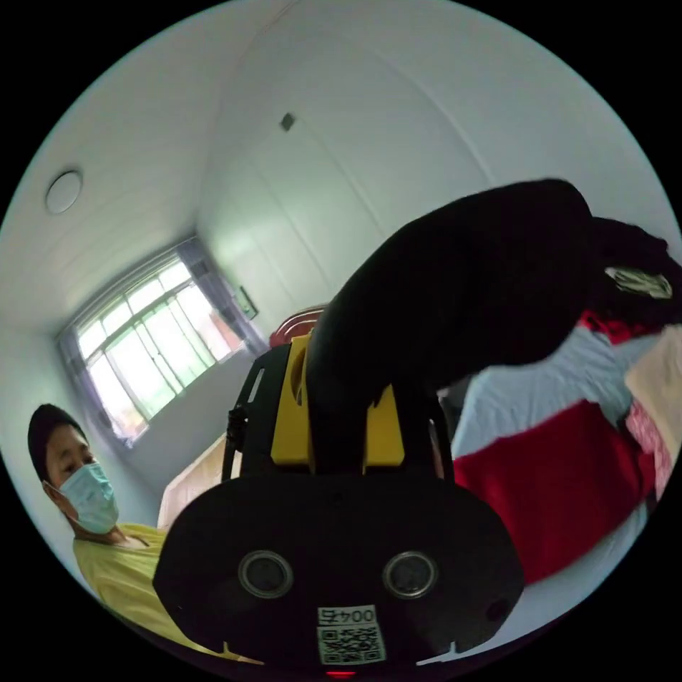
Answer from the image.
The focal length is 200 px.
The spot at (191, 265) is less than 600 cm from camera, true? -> yes
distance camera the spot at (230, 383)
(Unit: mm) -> roughly 2669 mm
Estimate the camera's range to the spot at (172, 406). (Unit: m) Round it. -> roughly 2.14 m
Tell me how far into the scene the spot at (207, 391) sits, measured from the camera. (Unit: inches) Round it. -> roughly 97 in
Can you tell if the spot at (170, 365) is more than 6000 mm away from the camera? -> no
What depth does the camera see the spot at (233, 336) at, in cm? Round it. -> roughly 284 cm
